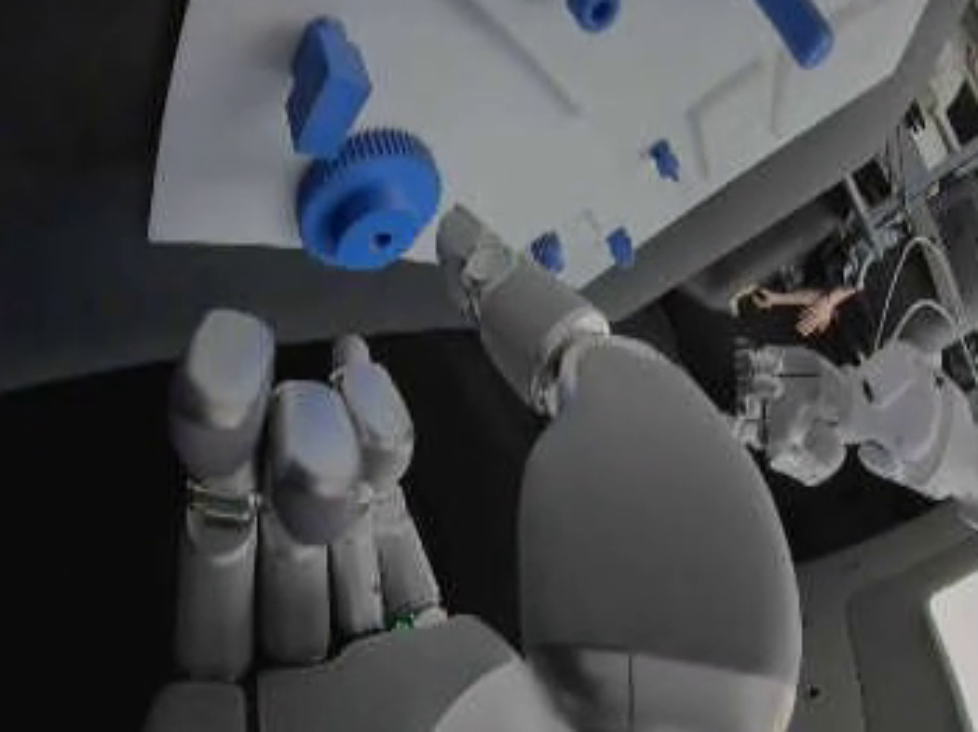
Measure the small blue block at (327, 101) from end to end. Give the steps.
Actual span ≈ 3.0 cm
Edge pixels: (320, 157), (338, 24)
Span in pixels = √((338 - 320)² + (157 - 24)²) = 134 px
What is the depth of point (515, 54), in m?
0.111
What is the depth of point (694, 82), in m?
0.143
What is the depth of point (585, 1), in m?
0.070
